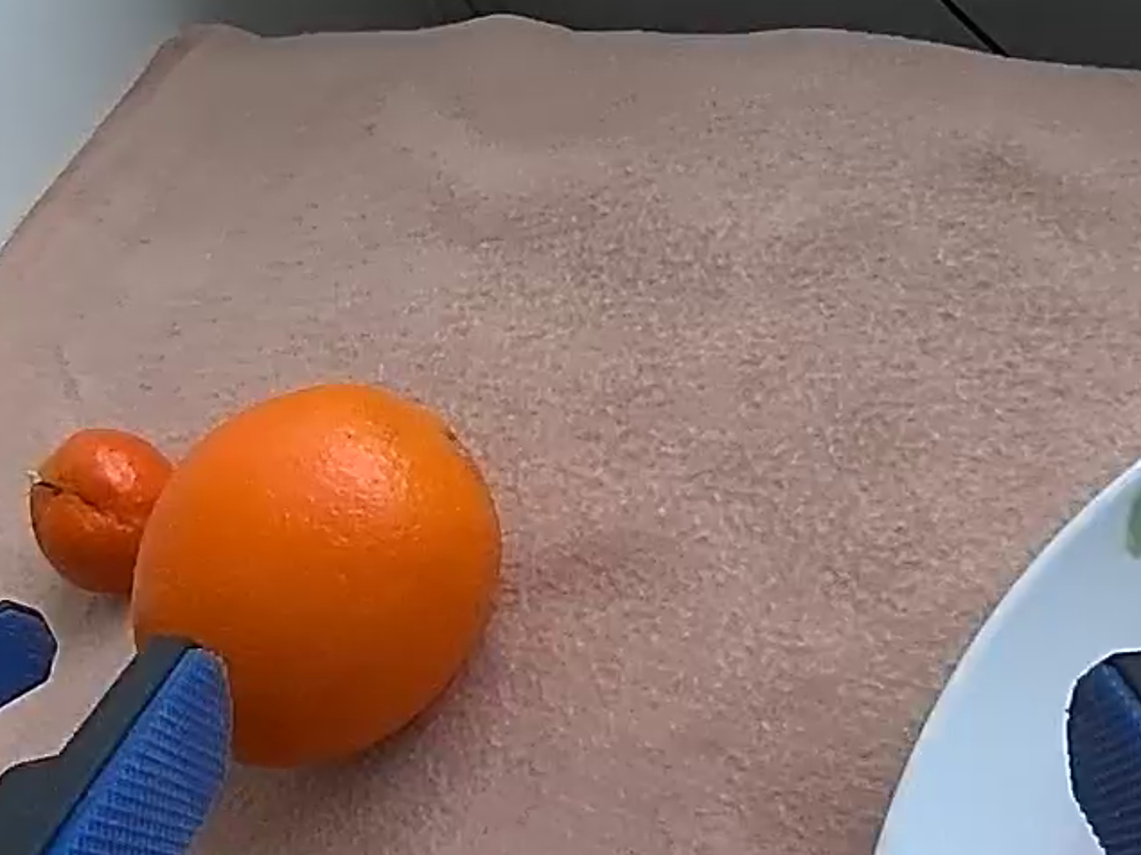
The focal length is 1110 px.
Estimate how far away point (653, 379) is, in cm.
23.1
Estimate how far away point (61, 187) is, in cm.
38.2
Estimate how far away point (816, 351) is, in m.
0.22
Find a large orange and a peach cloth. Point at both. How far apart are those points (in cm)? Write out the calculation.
Large orange: at (320, 543), depth ≈ 17.8 cm
Peach cloth: at (789, 331), depth ≈ 22.6 cm
Gap across the image ≈ 9.2 cm
Depth gap = 22.6 − 17.8 = 4.8 cm
Distance = √(gap across the image² + depth gap²) = √(9.2² + 4.8²) = 10.4 cm
